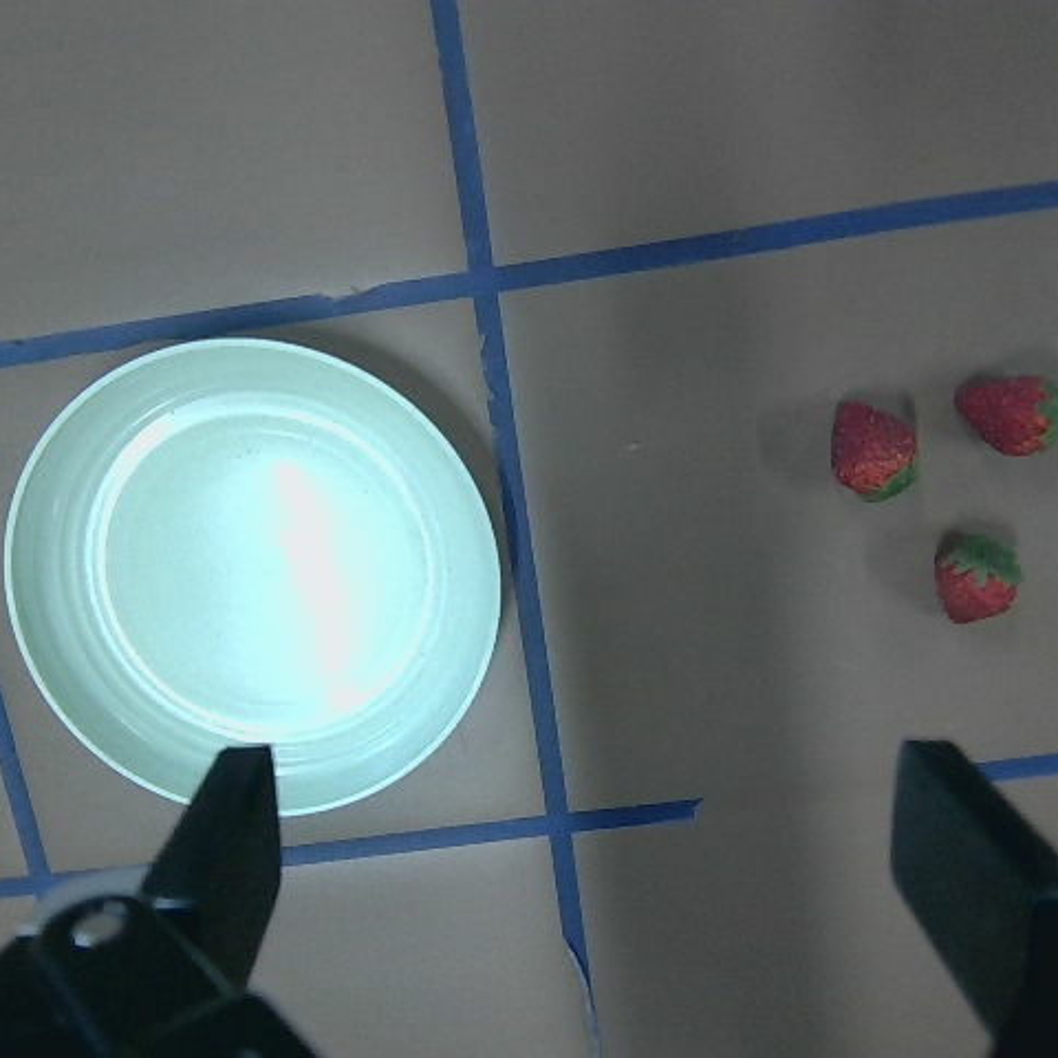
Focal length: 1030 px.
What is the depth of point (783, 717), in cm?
44.4
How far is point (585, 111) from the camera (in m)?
0.39
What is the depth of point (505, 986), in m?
0.48
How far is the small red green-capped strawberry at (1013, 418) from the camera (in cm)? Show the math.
Real size ≈ 3.0 cm
Endpoints: (1009, 377), (1018, 456)
Size in the image = √((1018 − 1009)² + (456 − 377)²) = 80 px
Distance = focal length × real size / size in the image = 1030 × 3.0 / 80 = 38.6 cm
